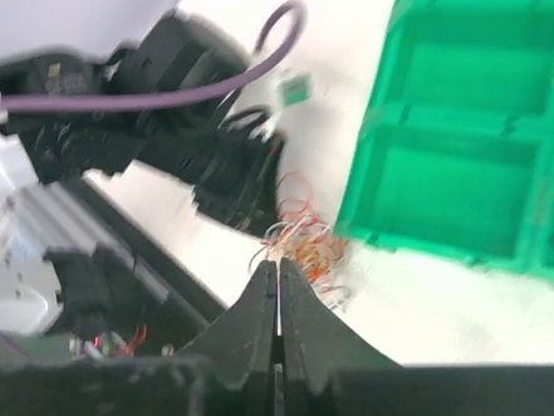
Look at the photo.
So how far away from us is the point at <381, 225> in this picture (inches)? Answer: 20
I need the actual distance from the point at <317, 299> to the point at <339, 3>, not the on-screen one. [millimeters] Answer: 562
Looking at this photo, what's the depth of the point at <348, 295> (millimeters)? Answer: 508
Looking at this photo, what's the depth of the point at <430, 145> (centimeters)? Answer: 48
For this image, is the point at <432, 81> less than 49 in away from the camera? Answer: Yes.
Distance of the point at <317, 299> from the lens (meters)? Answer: 0.11
